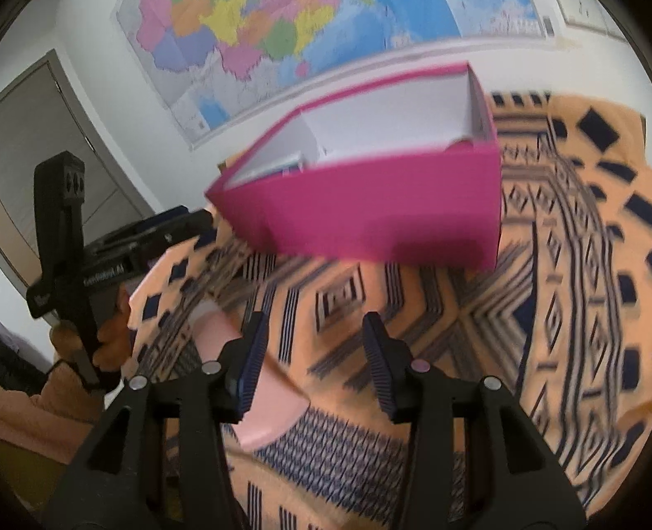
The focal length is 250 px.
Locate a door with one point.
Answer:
(41, 156)

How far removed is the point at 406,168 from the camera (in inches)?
5.27

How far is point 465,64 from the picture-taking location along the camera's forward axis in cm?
20.3

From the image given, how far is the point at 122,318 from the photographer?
6.40 inches

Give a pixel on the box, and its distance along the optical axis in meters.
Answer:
(365, 210), 0.179 meters

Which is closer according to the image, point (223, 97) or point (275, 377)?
point (275, 377)

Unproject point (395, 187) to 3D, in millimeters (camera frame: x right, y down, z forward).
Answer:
(44, -48, 149)

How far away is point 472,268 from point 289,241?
7.13 inches

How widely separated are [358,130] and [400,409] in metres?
0.400

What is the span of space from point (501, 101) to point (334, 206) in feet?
0.956

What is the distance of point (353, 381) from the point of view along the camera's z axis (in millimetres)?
162

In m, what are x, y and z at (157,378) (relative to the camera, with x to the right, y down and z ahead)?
(-0.203, 0.142, 0.237)

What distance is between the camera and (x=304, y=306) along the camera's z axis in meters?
0.230

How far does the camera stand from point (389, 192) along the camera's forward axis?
6.10 inches

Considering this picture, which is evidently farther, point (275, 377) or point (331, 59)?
point (331, 59)

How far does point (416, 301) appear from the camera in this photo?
0.184 m

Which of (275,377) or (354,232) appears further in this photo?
(354,232)

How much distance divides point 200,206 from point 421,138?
0.940 metres

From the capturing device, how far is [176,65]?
0.416 m
